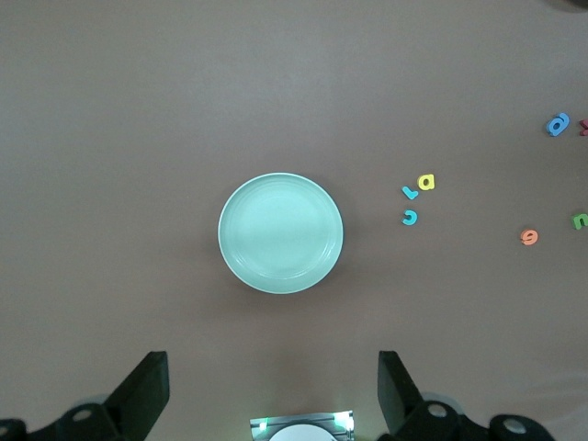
Prompt: Compute the depth of the green plate at pixel <280, 233> in camera coordinates. Measure in inches.
Response: Close to 23.1 in.

Prompt: If the jaws kept going straight ahead, would they pass within 1.2 in of the green plate at pixel <280, 233>? Answer yes or no.
Response: Yes

